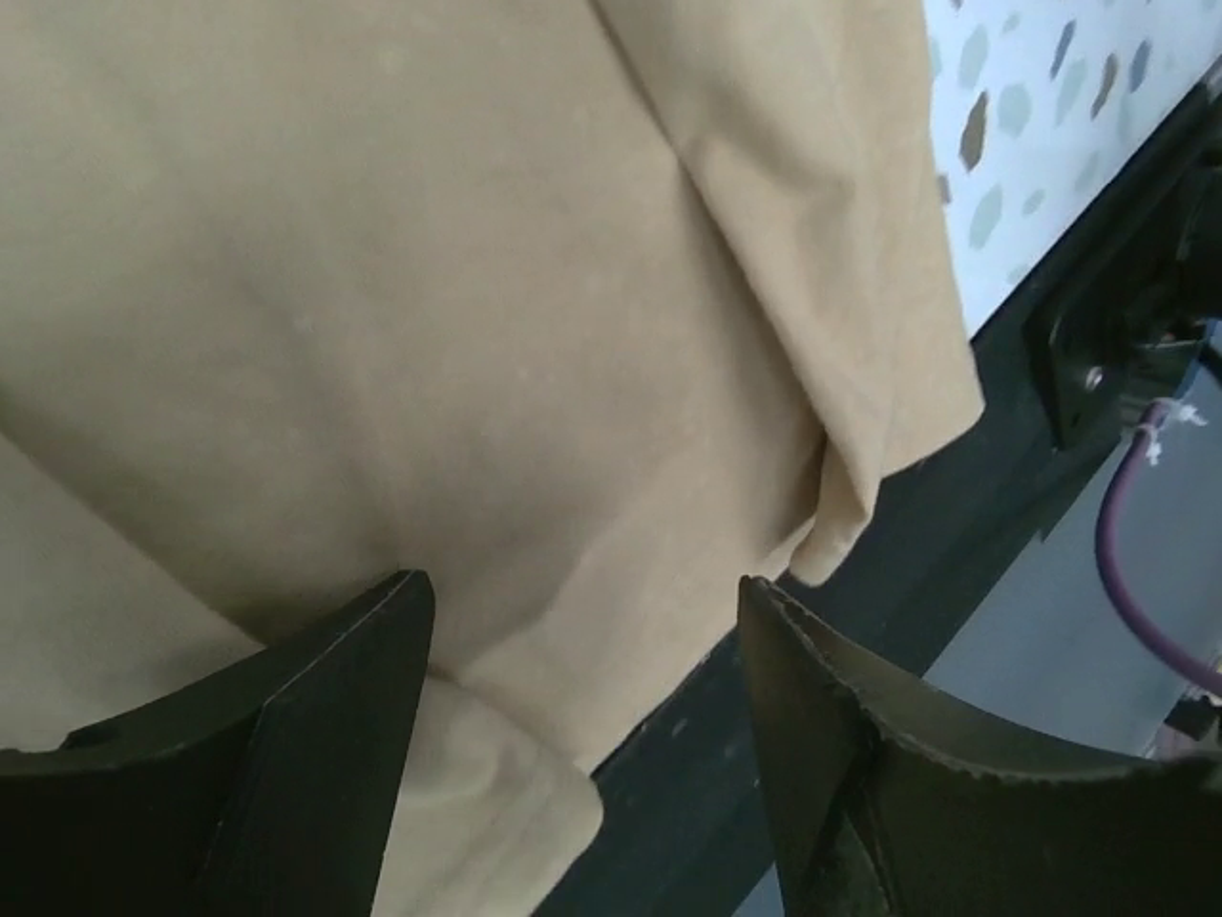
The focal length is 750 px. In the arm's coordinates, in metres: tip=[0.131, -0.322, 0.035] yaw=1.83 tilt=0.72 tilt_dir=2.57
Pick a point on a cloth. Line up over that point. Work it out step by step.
Cloth: pixel (527, 300)
Where the gripper would land: (527, 540)
Offset right in the image ~ 0.003 m
Offset up in the image ~ 0.053 m
Image right, in the arm's axes = (cos(yaw), sin(yaw)) = (cos(1.83), sin(1.83)) = (-0.256, 0.967)
Image up, in the arm's axes = (-sin(yaw), cos(yaw)) = (-0.967, -0.256)
Move = offset right * image right + offset up * image up = 0.003 * (-0.256, 0.967) + 0.053 * (-0.967, -0.256) = (-0.052, -0.011) m
Goal = tip + move = (0.131, -0.322) + (-0.052, -0.011) = (0.079, -0.333) m
Length of the move = sqrt((-0.052)**2 + (-0.011)**2) = 0.053 m
Already lined up (within 0.02 m)? 0.053 >= 0.02, so no
